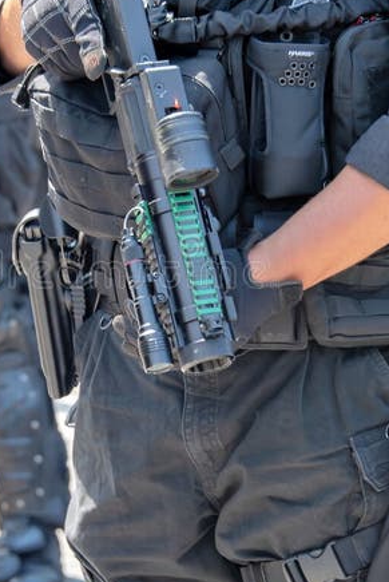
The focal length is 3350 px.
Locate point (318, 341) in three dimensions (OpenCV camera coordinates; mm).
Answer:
(164, 67, 4420)

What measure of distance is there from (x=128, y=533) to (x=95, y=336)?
0.33 m

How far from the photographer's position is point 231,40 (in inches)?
172

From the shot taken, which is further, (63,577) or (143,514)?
(63,577)

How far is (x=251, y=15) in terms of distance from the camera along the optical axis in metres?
4.31

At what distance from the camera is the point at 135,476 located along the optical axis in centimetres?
457

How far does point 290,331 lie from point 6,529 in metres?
3.73

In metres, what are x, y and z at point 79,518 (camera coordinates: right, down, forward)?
(-0.16, 0.32, 4.77)

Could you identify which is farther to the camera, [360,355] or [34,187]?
[34,187]

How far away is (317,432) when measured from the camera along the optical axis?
4410mm

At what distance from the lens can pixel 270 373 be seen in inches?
177

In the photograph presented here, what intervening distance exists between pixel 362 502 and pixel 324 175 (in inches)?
17.0

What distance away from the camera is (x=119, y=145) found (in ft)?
14.4

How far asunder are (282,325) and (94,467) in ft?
1.53

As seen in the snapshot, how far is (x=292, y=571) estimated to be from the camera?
440 cm

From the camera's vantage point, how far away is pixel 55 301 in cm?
515

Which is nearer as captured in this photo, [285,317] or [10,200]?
[285,317]

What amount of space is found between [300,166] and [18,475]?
3791mm

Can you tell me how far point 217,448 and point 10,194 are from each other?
3.69m

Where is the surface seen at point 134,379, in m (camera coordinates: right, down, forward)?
(-0.08, 0.12, 4.62)

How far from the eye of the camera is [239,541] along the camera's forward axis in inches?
176
